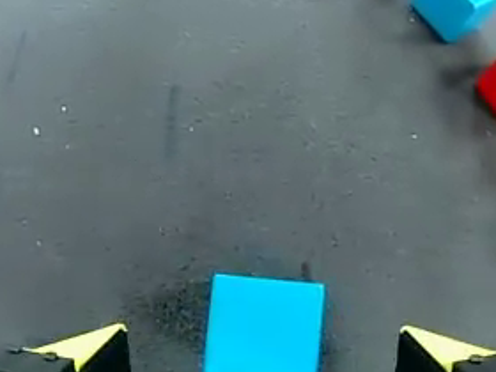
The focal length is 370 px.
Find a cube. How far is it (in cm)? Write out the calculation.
Location: (263, 330)
Endpoints: (206, 329), (323, 340)
Size in the image = √((323 - 206)² + (340 - 329)²) = 118 px
Physical size ≈ 3.1 cm
Distance from the camera = focal length · physical size / size in the image = 370 · 3.1 / 118 = 9.7 cm
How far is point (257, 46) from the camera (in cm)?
15.0
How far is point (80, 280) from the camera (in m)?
0.122
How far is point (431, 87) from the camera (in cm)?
14.9
